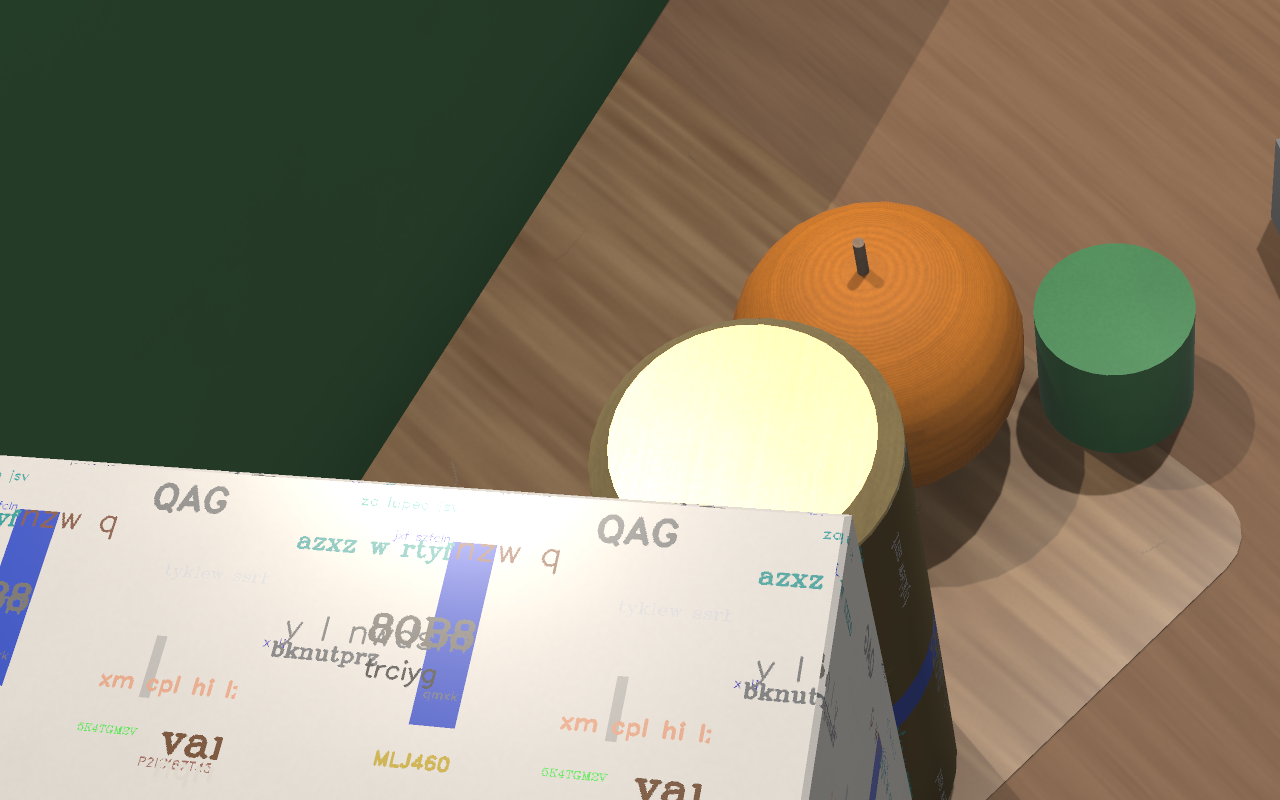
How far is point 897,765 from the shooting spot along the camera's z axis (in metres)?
0.366

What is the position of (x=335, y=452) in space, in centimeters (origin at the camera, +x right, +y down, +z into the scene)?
(-6.9, 1.2, 56.4)

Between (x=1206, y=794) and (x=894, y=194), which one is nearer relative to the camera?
(x=1206, y=794)

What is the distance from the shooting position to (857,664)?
0.322 m

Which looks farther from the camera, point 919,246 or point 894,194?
point 894,194

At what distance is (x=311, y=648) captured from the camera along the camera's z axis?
0.313 m

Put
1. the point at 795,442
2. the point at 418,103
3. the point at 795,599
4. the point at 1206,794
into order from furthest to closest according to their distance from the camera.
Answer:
the point at 418,103 → the point at 1206,794 → the point at 795,442 → the point at 795,599

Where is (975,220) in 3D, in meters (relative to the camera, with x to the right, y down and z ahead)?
(0.080, -0.043, 0.588)

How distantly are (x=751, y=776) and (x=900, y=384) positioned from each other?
0.734 feet

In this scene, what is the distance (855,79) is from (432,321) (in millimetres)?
124

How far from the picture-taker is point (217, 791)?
0.304 m

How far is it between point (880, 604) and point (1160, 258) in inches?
5.92

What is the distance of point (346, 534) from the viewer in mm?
321

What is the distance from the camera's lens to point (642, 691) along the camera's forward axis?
301 mm

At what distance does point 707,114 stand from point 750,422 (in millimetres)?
222

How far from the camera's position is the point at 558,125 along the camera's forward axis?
60.9cm

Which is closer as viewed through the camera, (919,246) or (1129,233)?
(919,246)

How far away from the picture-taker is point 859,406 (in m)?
0.407

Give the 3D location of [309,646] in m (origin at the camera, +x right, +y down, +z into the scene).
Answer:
(-0.042, 0.031, 0.313)

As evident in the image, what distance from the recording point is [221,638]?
0.316 metres

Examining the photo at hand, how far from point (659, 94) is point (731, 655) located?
34.1 centimetres

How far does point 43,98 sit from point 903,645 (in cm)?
17.8

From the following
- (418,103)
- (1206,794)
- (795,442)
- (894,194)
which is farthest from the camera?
(894,194)
